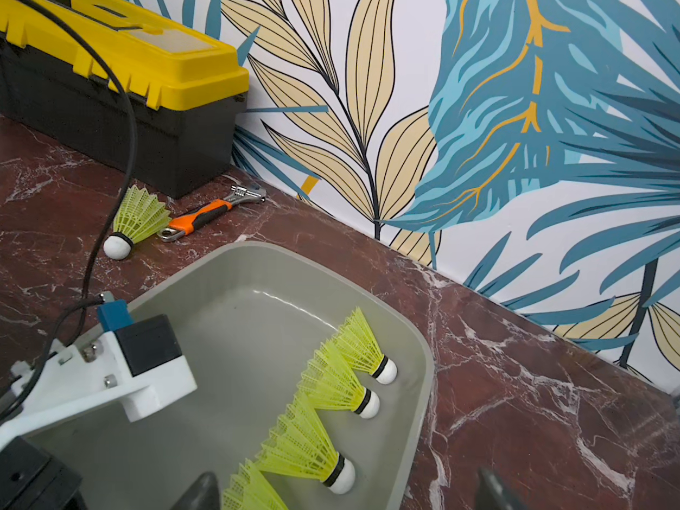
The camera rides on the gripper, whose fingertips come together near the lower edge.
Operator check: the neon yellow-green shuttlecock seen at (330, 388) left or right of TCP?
left
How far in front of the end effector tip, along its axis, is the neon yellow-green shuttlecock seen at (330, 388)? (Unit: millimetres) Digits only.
191
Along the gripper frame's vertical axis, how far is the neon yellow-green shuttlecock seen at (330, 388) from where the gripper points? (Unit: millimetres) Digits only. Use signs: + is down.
139
